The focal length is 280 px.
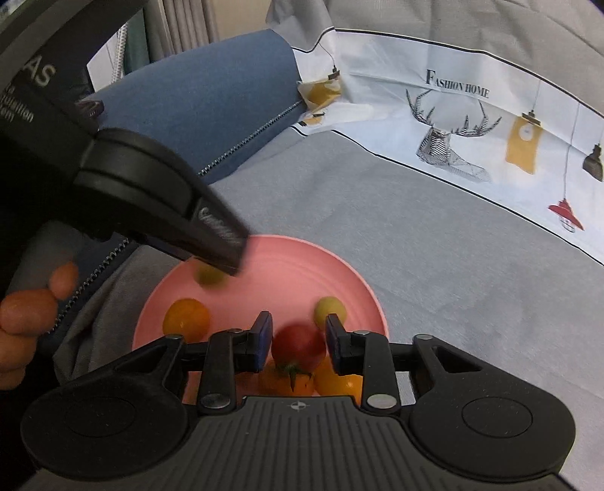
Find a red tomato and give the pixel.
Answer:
[298,346]

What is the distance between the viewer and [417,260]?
271 millimetres

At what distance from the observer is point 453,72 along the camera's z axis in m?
0.364

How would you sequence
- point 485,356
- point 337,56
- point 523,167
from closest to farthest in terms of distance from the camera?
1. point 485,356
2. point 523,167
3. point 337,56

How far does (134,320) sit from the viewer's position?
215mm

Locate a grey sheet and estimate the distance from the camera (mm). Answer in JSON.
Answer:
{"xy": [378, 234], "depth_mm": 294}

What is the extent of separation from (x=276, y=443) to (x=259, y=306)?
0.630 ft

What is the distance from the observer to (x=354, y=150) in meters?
0.390

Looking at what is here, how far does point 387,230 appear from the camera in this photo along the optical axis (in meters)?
0.297

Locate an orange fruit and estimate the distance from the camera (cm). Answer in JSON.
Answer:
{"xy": [186, 317], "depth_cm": 20.4}

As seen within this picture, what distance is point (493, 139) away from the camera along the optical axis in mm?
381

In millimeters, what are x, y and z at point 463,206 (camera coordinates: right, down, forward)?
(211, -61, 318)

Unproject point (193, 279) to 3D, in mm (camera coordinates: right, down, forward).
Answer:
(-96, 24, 243)

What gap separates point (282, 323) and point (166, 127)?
23.2 cm

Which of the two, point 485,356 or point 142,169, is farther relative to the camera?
point 485,356

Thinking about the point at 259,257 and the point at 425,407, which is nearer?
the point at 425,407

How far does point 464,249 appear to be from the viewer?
276 millimetres

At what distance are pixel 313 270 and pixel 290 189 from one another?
12.7 cm

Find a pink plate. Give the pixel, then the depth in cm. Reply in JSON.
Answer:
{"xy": [287, 272], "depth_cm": 25.1}

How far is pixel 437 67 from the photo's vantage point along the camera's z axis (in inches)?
14.79

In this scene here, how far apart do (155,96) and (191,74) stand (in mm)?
66
